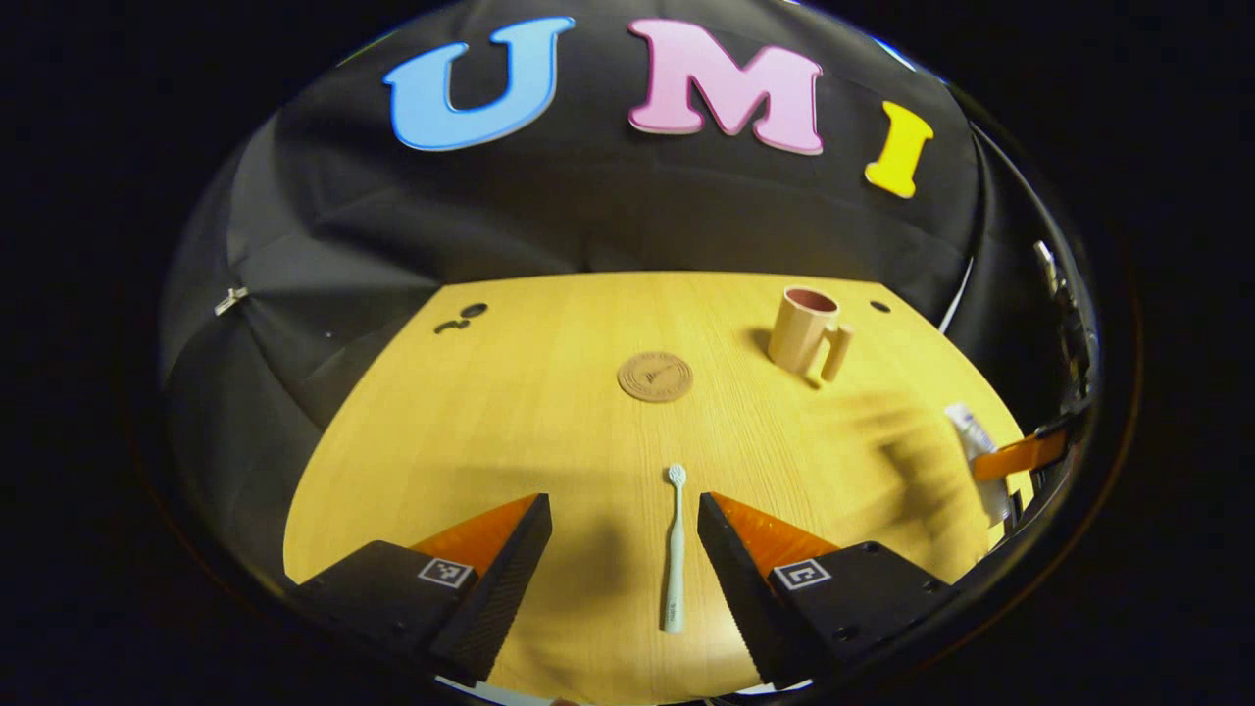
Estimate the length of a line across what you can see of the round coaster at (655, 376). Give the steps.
Real size ≈ 8.9 cm
Edge pixels: (618, 377), (692, 377)
Size in the image = 692 - 618 = 74 px
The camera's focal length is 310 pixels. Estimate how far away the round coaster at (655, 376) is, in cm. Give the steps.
Distance = focal length × real size / size in the image = 310 × 8.9 / 74 = 37.3 cm
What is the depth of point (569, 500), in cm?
24.2
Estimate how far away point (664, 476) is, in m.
0.262
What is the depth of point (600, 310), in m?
0.492
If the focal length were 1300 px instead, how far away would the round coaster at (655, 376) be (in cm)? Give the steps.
Distance = focal length × real size / size in the image = 1300 × 8.9 / 74 = 156.4 cm
